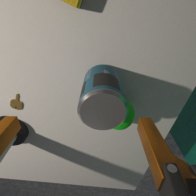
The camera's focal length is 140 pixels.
depth to the can at pixel <102, 99>:
18 cm
farther from viewpoint the point at <142, 166> vs the key at pixel <16, 103>:
The point at <142, 166>
less depth (the point at <178, 48> vs the point at <29, 99>):
The point at <178, 48>
closest to lens, the point at <176, 127> or the point at <167, 128>:
The point at <167, 128>
the point at <12, 180> camera distance:
218 cm
the point at <71, 192> depth from viewpoint:
236 cm
